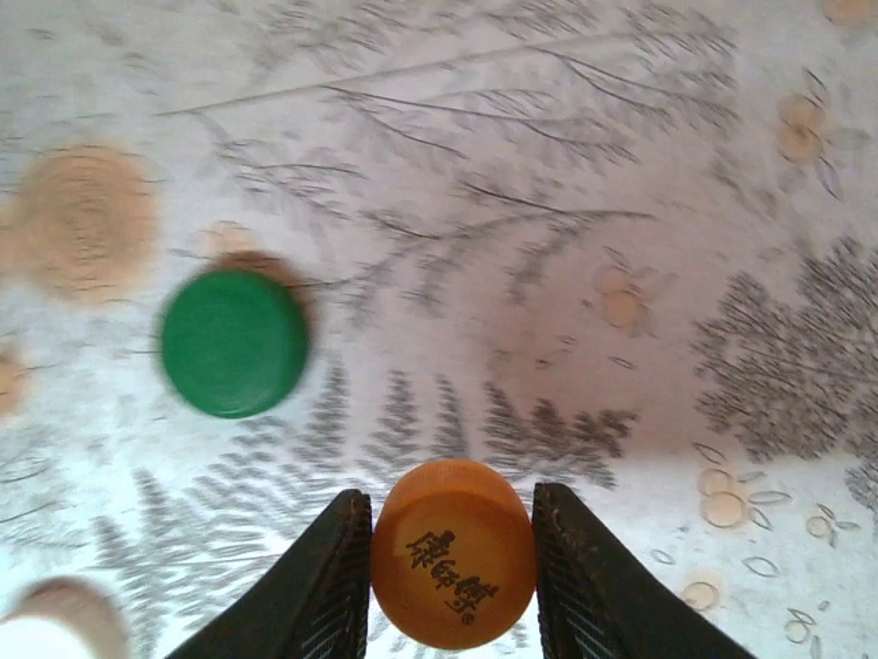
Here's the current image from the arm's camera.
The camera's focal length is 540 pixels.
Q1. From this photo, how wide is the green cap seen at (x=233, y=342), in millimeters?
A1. Roughly 41 millimeters

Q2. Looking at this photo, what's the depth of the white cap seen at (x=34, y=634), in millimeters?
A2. Roughly 153 millimeters

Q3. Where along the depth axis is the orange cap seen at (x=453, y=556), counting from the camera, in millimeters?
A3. Roughly 88 millimeters

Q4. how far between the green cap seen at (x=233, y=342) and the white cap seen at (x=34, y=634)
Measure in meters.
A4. Roughly 0.106 meters

